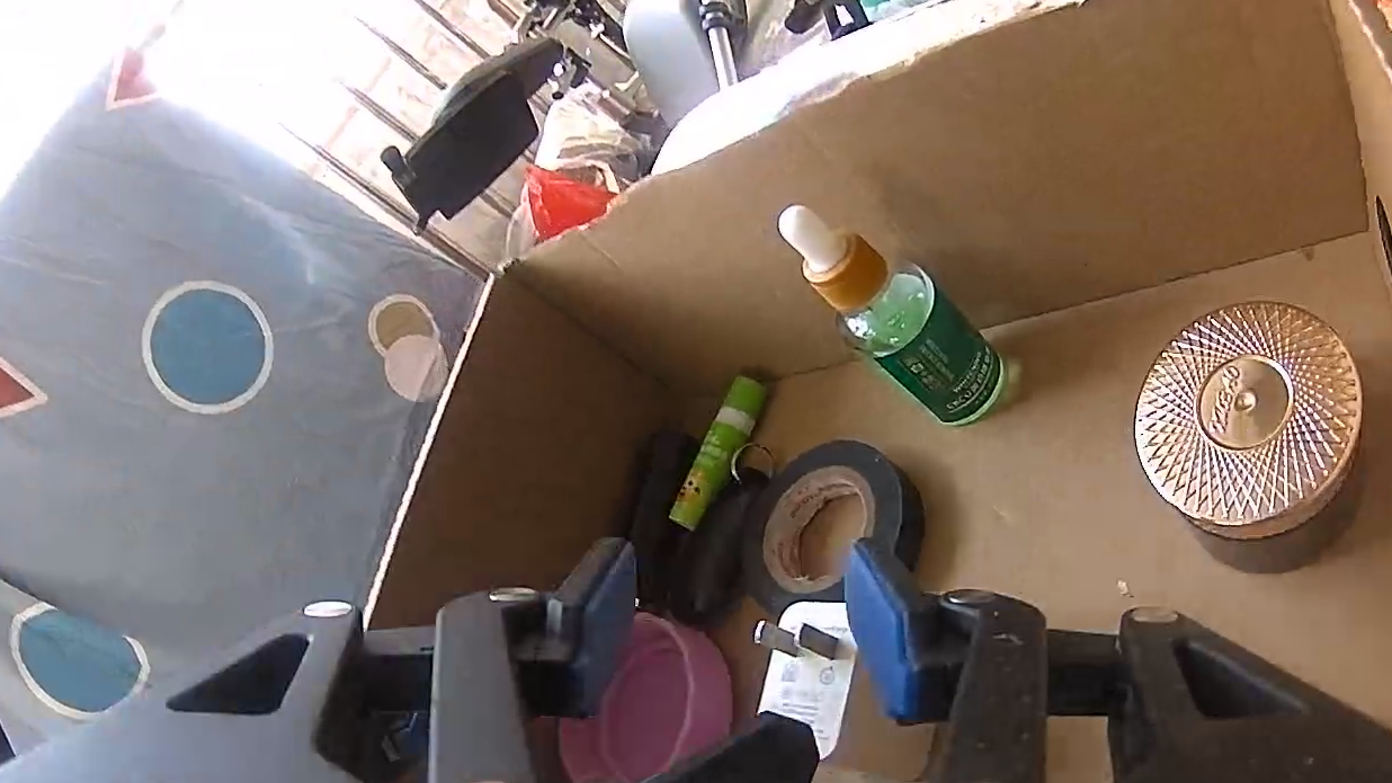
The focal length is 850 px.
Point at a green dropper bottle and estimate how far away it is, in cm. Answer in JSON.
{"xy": [895, 316], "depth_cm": 25.8}
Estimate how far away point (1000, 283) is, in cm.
27.7
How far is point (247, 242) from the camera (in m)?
1.262
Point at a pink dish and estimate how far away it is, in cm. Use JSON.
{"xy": [665, 706], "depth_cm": 30.7}
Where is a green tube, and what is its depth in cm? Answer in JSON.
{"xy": [746, 397], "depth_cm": 35.7}
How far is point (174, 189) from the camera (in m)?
1.173
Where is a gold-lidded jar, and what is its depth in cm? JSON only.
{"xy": [1252, 401], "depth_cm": 17.3}
